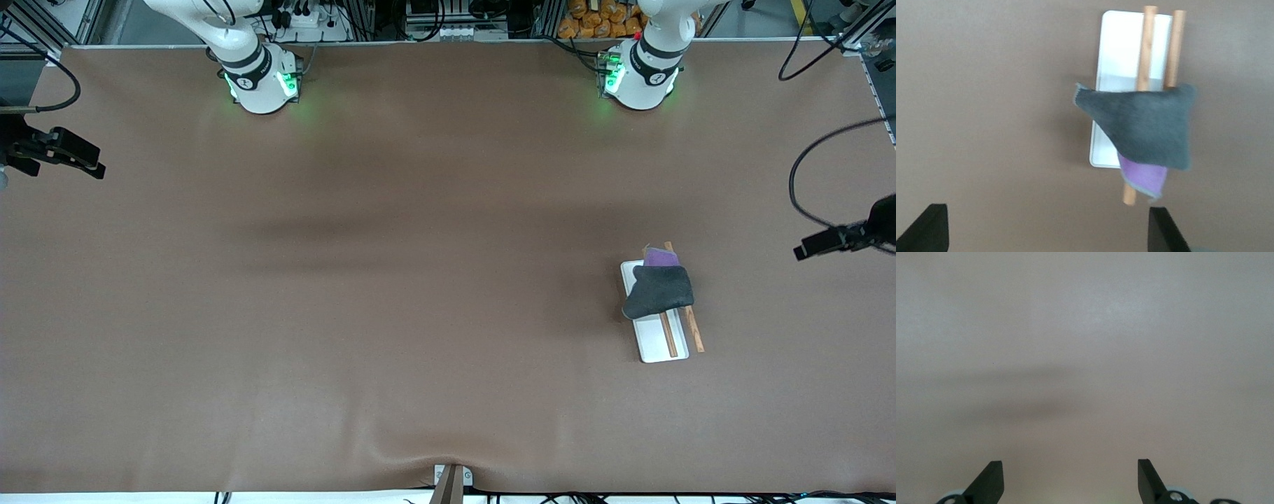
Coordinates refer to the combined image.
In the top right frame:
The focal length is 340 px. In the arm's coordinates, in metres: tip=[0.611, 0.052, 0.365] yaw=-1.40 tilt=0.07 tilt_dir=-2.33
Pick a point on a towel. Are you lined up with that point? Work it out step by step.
Towel: at (1148, 125)
Spot straight below the gripper: (1054, 104)
Error right in the picture ≈ 0.110 m
Error up in the picture ≈ -0.004 m
Picture right, in the arm's axes = (cos(yaw), sin(yaw)) = (cos(-1.40), sin(-1.40)) = (0.170, -0.985)
Picture up, in the arm's axes = (-sin(yaw), cos(yaw)) = (0.985, 0.170)
Move = error right × picture right + error up × picture up = 0.110 × (0.170, -0.985) + (-0.004) × (0.985, 0.170) = (0.015, -0.109) m
New position = tip + move = (0.611, 0.052) + (0.015, -0.109) = (0.626, -0.057) m
Length of the move = √(0.015² + (-0.109)²) = 0.110 m
Lined up (within 0.02 m)? 0.110 ≥ 0.02, so no
